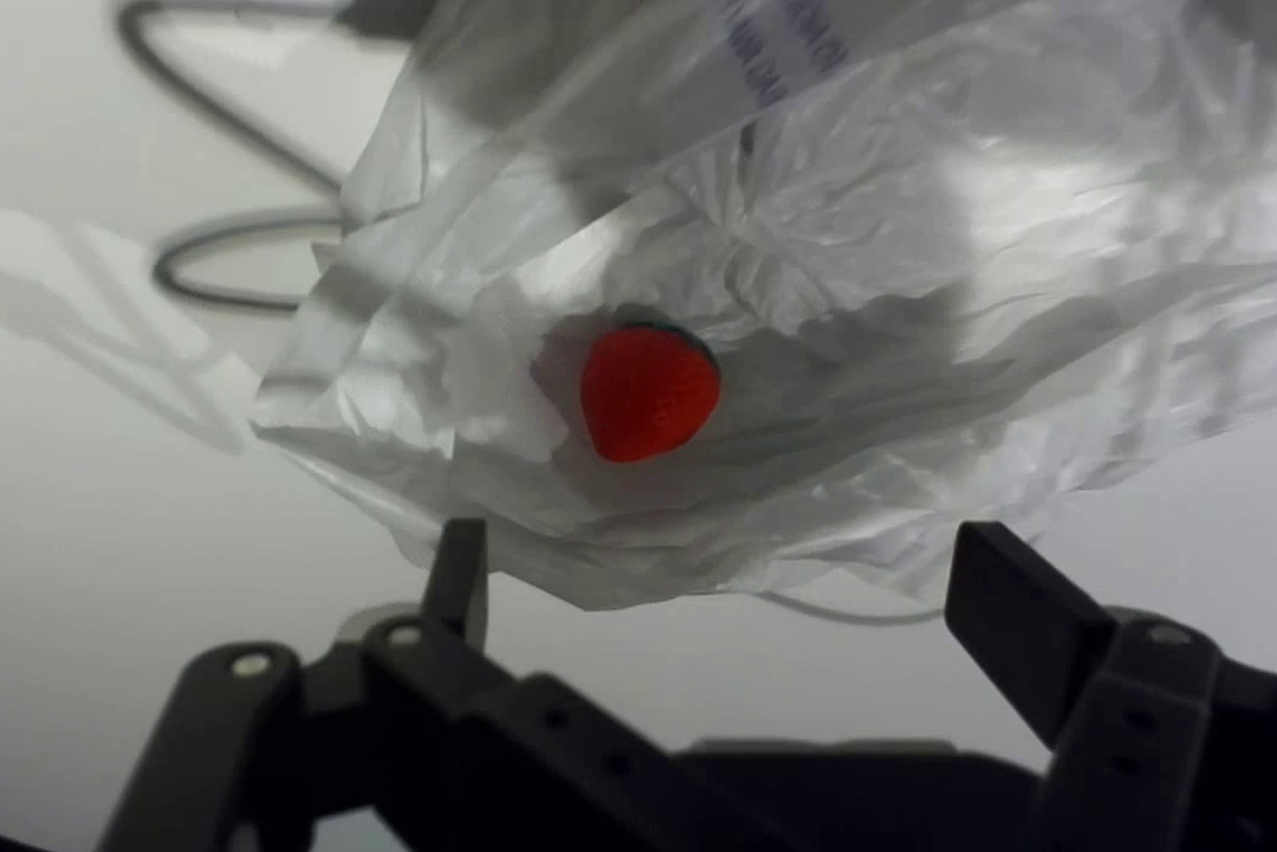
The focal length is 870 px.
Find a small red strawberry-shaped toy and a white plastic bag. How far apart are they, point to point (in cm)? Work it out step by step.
Small red strawberry-shaped toy: at (649, 394), depth ≈ 26.3 cm
White plastic bag: at (862, 225), depth ≈ 26.5 cm
Difference in the image plane ≈ 8.3 cm
Depth difference = 26.5 − 26.3 = 0.2 cm
Distance = √(difference in the image plane² + depth difference²) = √(8.3² + 0.2²) = 8.3 cm
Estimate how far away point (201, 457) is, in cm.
33.6
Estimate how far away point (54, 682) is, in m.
0.420
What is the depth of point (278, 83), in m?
0.246
